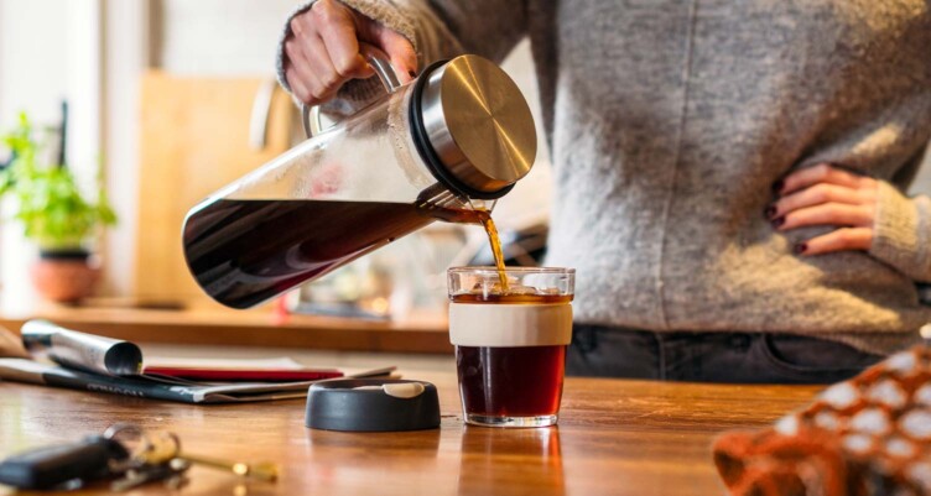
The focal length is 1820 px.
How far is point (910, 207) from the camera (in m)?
1.678
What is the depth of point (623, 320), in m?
1.691
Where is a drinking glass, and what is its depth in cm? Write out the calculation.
Location: (510, 343)
Opposite edges: (510, 267), (510, 426)
Size in pixels = 426 − 267 = 159 px
True size ≈ 10.7 cm
Distance = focal length × true size ÷ size in pixels = 1820 × 10.7 ÷ 159 = 122.5 cm
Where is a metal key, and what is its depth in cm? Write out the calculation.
Location: (173, 453)
Opposite edges: (142, 447), (277, 475)
Size in pixels = √((277 − 142)² + (475 − 447)²) = 138 px
True size ≈ 7.5 cm
Distance = focal length × true size ÷ size in pixels = 1820 × 7.5 ÷ 138 = 98.9 cm
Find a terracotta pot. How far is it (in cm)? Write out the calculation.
Location: (66, 275)
Opposite edges: (32, 277), (99, 273)
Size in pixels = √((99 − 32)² + (277 − 273)²) = 67 px
True size ≈ 11.1 cm
Distance = focal length × true size ÷ size in pixels = 1820 × 11.1 ÷ 67 = 301.5 cm
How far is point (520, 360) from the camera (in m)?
1.225
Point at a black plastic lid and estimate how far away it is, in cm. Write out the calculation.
Location: (373, 405)
Opposite edges: (307, 405), (438, 405)
Size in pixels = 438 − 307 = 131 px
True size ≈ 8.6 cm
Distance = focal length × true size ÷ size in pixels = 1820 × 8.6 ÷ 131 = 119.5 cm
